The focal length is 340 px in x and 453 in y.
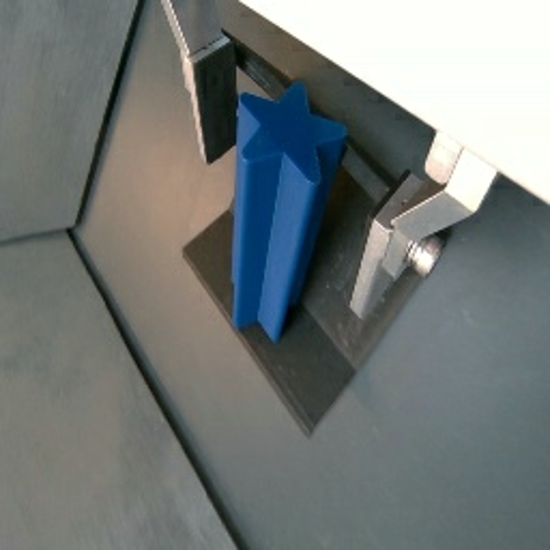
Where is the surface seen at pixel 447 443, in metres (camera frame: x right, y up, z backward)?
(0.096, -0.068, -0.179)

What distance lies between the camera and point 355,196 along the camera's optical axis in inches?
7.41

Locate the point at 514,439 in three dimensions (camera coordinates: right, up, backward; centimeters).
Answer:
(12.1, -6.1, -16.3)

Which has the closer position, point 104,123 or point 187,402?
point 187,402

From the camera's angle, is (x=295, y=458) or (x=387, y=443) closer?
(x=387, y=443)

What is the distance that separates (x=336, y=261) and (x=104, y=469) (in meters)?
0.230

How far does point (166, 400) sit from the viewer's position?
0.983 feet

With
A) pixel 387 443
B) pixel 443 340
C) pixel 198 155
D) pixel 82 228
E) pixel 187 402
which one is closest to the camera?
pixel 443 340

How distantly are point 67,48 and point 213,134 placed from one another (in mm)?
214

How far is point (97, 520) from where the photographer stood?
26.1 centimetres

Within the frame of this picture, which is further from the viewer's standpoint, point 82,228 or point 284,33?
point 82,228

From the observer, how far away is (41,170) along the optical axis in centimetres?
32.4

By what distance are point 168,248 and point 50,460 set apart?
165 millimetres

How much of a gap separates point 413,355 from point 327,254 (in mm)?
64

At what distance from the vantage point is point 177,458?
27.7 cm

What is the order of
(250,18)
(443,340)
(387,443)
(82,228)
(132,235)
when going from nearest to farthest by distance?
(443,340), (387,443), (250,18), (132,235), (82,228)

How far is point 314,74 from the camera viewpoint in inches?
7.99

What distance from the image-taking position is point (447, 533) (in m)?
0.182

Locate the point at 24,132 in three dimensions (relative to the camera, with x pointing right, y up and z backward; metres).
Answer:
(-0.227, 0.100, -0.308)

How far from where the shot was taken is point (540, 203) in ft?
0.494

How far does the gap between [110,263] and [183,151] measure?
12.7 cm

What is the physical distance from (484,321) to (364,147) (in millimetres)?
93

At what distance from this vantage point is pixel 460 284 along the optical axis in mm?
170
